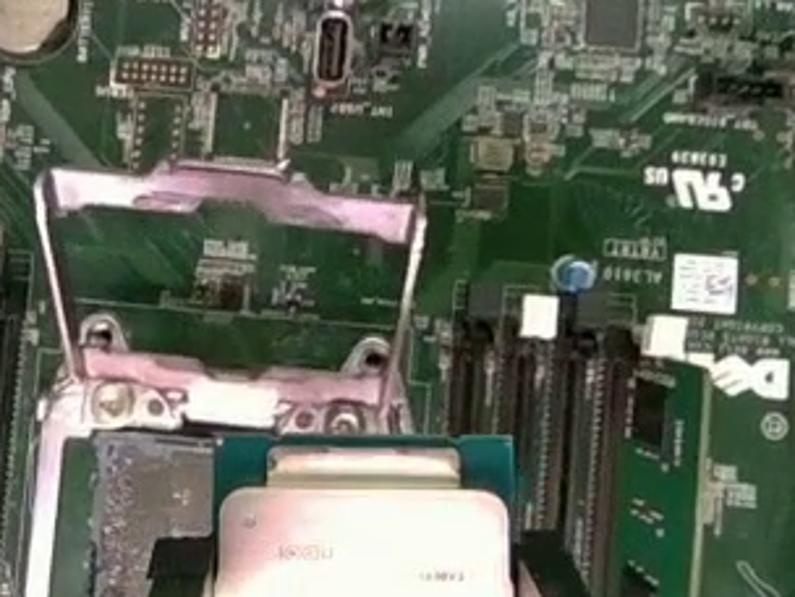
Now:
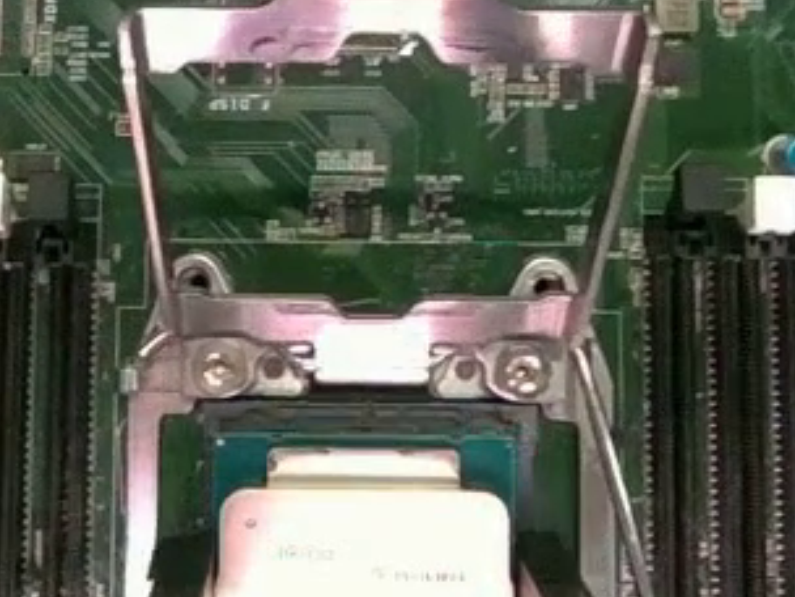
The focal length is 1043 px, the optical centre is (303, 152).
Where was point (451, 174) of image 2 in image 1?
[307, 266]
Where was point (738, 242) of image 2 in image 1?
[515, 341]
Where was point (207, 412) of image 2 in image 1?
[101, 438]
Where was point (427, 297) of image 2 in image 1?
[277, 364]
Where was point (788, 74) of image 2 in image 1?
[578, 208]
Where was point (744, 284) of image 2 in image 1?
[522, 372]
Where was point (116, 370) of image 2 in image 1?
[34, 399]
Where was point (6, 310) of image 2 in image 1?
out of view
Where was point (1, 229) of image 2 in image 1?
out of view
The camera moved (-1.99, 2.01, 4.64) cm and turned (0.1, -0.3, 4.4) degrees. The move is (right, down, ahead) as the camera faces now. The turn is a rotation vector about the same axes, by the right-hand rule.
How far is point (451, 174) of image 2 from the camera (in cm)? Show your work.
Same point in image 1: (307, 266)
Lens distortion: small
With the camera's turn undone = (307, 266) rotated by (-0.1, 0.3, -4.4) degrees = (321, 267)
Shift in x = 321 - 451 = -130 px
Pixels from centre = 321 - 303 = 18 px
Depth = (focal length * move right - pixels from centre * move ahead) / shift = (1043 * (-1.99) - 18 * 4.64) / (-130) = (-2075.57 - 83.52) / (-130) = -2159.09 / (-130) = 16.6 cm
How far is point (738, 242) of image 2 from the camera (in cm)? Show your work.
Same point in image 1: (515, 341)
Lens distortion: small
With the camera's turn undone = (515, 341) rotated by (-0.1, 0.3, -4.4) degrees = (535, 326)
Shift in x = 535 - 738 = -203 px
Pixels from centre = 535 - 303 = 232 px
Depth = (focal length * move right - pixels from centre * move ahead) / shift = (1043 * (-1.99) - 232 * 4.64) / (-203) = (-2075.57 - 1076.48) / (-203) = -3152.05 / (-203) = 15.5 cm
